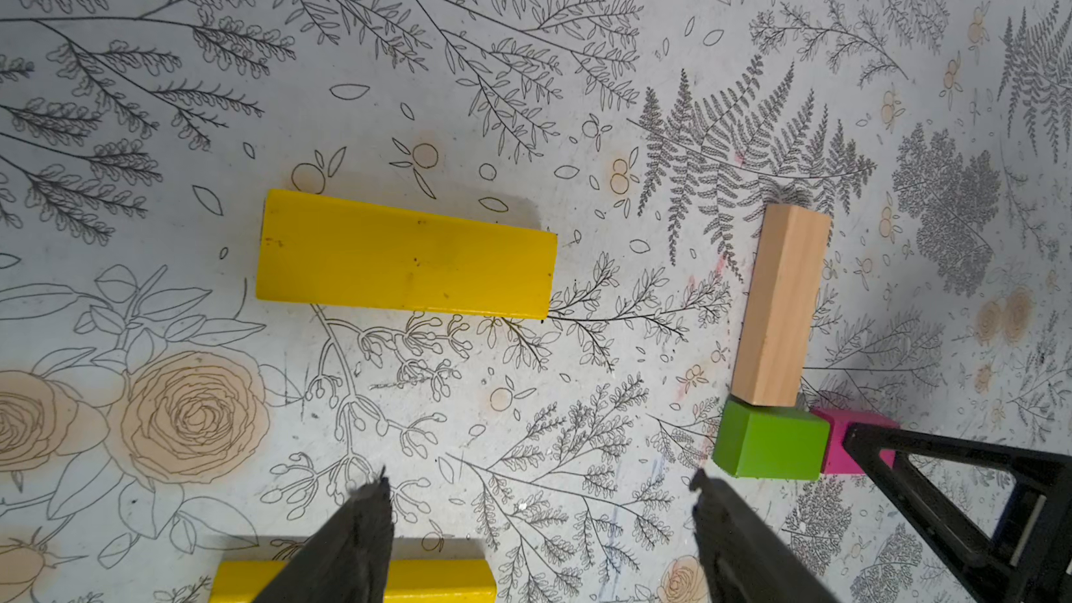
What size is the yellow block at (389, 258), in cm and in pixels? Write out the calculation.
Physical size ≈ 8.8 cm
Opposite edges: (261, 243), (552, 279)
Size in pixels = √((552 - 261)² + (279 - 243)²) = 293 px
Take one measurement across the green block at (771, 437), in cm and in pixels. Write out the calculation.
Physical size ≈ 3.2 cm
Opposite edges: (764, 477), (777, 407)
Size in pixels = √((777 - 764)² + (477 - 407)²) = 71 px
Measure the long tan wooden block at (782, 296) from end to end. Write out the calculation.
Physical size ≈ 8.7 cm
Opposite edges: (761, 405), (800, 207)
Size in pixels = √((800 - 761)² + (405 - 207)²) = 202 px
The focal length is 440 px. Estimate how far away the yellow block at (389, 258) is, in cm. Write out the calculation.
Depth = focal length · physical size / size in pixels = 440 · 8.8 / 293 = 13.2 cm
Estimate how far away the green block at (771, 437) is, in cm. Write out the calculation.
Depth = focal length · physical size / size in pixels = 440 · 3.2 / 71 = 19.8 cm
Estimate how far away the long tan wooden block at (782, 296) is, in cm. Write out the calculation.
Depth = focal length · physical size / size in pixels = 440 · 8.7 / 202 = 19.0 cm
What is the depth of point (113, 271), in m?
0.12
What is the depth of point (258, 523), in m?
0.14
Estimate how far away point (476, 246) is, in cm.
14.3
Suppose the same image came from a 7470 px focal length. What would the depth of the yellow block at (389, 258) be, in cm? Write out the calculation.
Depth = focal length · physical size / size in pixels = 7470 · 8.8 / 293 = 224.4 cm
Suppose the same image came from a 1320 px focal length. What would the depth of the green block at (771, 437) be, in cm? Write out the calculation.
Depth = focal length · physical size / size in pixels = 1320 · 3.2 / 71 = 59.5 cm
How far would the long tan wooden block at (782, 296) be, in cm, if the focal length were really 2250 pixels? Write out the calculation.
Depth = focal length · physical size / size in pixels = 2250 · 8.7 / 202 = 96.9 cm
